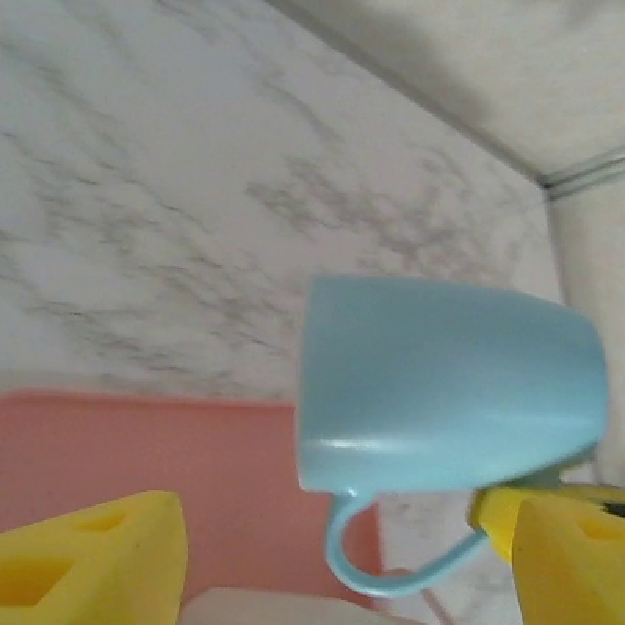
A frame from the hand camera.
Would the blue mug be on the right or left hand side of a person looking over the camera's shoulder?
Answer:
right
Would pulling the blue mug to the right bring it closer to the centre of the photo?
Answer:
no
